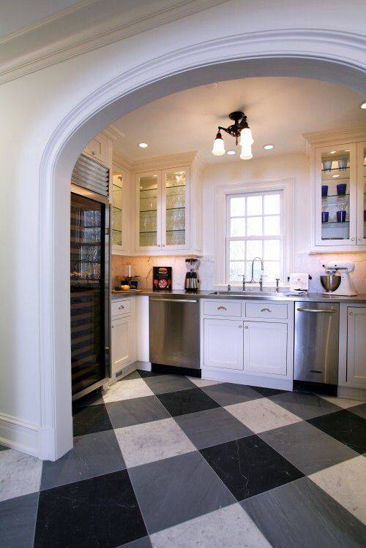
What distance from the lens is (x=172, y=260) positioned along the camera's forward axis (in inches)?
152

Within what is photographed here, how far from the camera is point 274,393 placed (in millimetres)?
2719

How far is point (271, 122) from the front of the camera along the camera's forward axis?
8.97 feet

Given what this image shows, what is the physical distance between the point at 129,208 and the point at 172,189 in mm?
628

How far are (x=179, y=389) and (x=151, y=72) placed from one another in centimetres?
261

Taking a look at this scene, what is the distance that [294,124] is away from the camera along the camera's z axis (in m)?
2.79

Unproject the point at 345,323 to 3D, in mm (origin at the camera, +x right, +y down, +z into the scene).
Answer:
(1529, 464, 2598)

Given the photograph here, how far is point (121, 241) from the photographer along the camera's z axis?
3.52 metres

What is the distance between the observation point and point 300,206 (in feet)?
11.2

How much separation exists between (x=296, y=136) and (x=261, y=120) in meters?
0.58

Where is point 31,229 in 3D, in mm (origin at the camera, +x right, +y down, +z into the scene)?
(-975, -284, 1776)

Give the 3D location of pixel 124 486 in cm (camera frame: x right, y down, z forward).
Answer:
(-32, 117, 152)

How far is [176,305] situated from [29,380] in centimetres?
166

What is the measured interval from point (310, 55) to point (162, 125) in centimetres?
184

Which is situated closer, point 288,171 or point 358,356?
point 358,356

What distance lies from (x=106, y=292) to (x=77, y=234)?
0.62 meters

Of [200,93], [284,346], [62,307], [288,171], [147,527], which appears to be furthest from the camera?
[288,171]

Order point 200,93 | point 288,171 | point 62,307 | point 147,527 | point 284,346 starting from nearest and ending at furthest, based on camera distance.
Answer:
point 147,527
point 62,307
point 200,93
point 284,346
point 288,171

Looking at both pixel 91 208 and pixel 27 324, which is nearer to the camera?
pixel 27 324

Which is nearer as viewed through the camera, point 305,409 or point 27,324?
point 27,324

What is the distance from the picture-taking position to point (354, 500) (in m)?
1.43

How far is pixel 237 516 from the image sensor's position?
1338 millimetres

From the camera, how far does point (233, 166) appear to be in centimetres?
371
